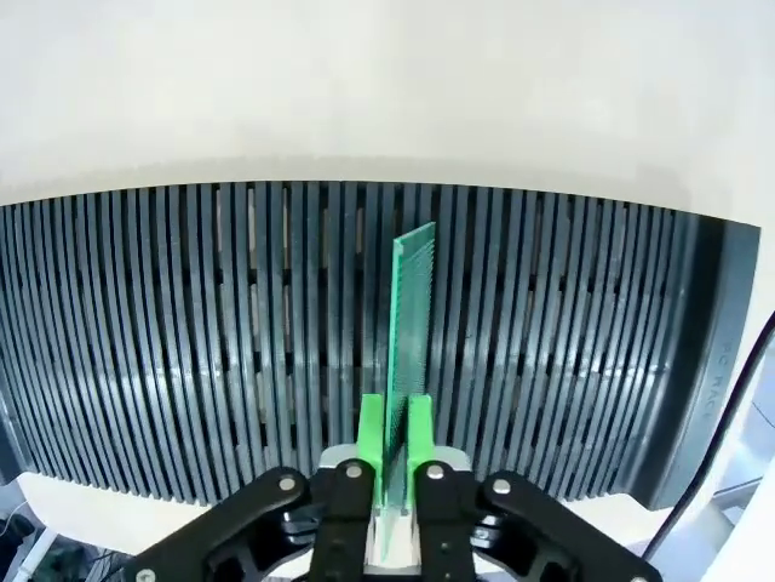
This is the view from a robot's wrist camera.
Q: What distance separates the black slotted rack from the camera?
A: Around 0.195 m.
